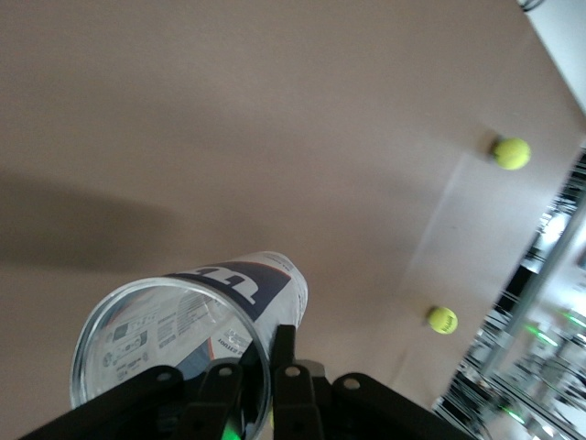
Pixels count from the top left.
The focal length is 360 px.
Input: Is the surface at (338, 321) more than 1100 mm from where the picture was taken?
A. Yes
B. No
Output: B
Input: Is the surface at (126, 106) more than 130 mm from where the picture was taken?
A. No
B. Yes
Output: B
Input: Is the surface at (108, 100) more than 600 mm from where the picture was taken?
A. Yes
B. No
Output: B
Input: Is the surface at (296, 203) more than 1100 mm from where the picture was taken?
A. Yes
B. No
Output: B
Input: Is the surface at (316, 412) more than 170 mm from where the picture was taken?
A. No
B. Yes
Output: A
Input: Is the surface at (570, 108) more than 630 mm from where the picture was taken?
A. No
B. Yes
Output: B
